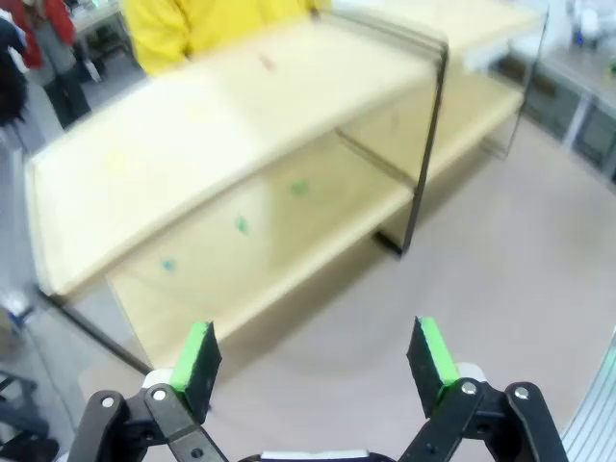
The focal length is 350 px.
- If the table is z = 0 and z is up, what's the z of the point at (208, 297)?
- Approximately 16.1 cm.
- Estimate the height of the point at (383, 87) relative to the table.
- Approximately 34.9 cm.
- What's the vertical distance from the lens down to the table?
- Approximately 50.8 cm.
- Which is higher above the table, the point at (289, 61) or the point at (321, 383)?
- The point at (289, 61).
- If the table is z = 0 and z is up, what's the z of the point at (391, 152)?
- Approximately 16.3 cm.
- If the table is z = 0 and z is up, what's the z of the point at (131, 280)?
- Approximately 16.1 cm.
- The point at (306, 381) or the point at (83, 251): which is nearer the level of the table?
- The point at (306, 381).
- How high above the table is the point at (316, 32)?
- Approximately 35.1 cm.
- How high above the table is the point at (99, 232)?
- Approximately 34.5 cm.
